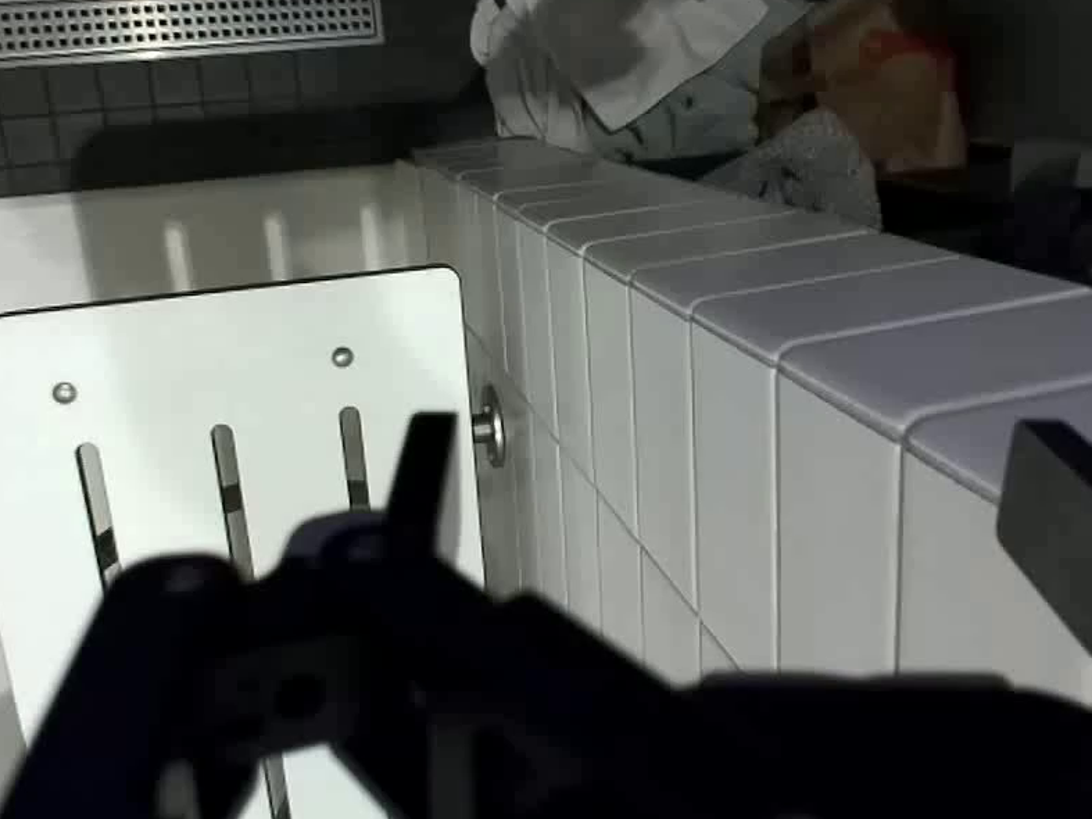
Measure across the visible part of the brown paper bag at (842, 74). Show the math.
Actual size ≈ 20.9 cm
Edges: (760, 84), (954, 61)
Apparent size = sqrt((954 - 760)^2 + (84 - 61)^2) = 195 px
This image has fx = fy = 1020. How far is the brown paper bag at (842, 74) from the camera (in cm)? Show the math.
Depth = focal length * actual size / apparent size = 1020 * 20.9 / 195 = 109.3 cm
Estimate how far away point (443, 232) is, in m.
1.001
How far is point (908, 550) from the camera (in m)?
0.293
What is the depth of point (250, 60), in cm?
109.7
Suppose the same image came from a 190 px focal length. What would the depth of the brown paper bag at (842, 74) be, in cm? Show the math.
Depth = focal length * actual size / apparent size = 190 * 20.9 / 195 = 20.4 cm
